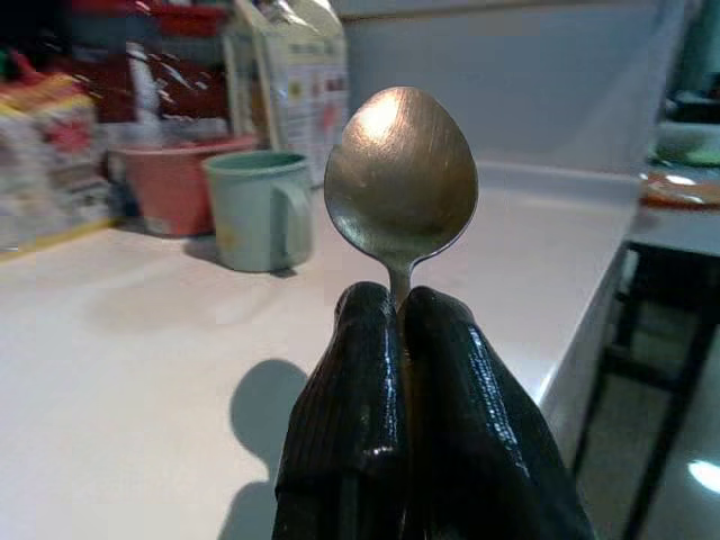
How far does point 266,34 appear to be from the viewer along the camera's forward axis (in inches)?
18.99

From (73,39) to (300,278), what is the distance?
420 millimetres

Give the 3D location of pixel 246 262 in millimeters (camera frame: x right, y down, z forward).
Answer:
(-92, -6, 362)

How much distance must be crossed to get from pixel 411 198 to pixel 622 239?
14.94 inches

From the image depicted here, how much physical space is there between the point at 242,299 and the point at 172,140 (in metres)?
0.271

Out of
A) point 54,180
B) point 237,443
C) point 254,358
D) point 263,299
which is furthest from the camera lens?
point 54,180

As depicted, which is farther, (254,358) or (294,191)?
(294,191)

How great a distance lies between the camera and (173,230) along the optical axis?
43.7cm

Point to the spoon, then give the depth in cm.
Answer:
[399,181], 12.5 cm

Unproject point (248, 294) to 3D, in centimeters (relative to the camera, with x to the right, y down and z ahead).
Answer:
(-8.3, 1.7, 32.9)

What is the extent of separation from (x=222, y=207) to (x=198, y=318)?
0.326 feet

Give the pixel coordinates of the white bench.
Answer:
(135, 381)

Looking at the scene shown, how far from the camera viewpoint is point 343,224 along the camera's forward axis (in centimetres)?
12.5

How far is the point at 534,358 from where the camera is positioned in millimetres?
257

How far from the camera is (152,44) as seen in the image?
0.532 meters

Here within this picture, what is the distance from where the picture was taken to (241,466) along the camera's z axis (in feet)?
0.608

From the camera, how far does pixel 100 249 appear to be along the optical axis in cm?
41.8

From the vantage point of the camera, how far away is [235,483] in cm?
17.8

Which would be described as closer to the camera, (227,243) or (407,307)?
(407,307)
